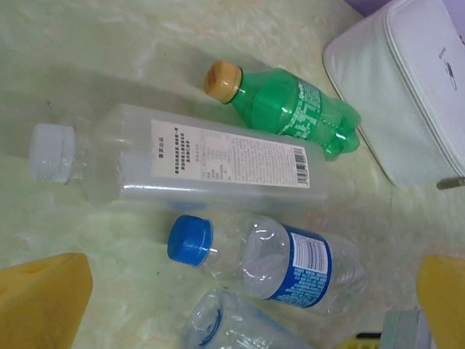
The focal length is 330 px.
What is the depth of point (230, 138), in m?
0.215
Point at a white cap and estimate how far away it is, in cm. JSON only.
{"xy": [53, 140], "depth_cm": 16.3}
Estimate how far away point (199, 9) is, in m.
0.310
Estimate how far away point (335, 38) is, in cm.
45.9
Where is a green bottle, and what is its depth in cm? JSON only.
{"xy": [276, 102], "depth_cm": 26.2}
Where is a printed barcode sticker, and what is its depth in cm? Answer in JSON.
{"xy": [309, 250], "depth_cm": 23.2}
